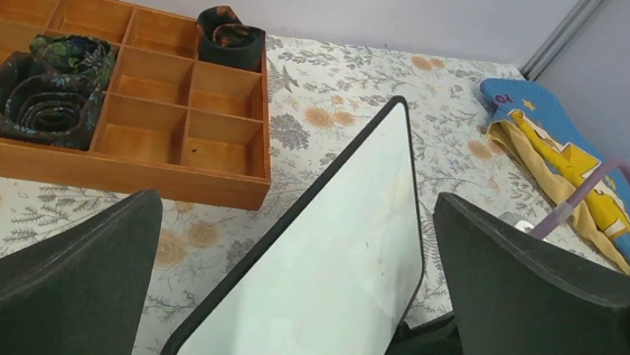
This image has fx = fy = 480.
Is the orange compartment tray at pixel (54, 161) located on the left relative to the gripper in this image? Yes.
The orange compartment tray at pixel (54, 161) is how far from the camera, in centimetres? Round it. Around 43 centimetres.
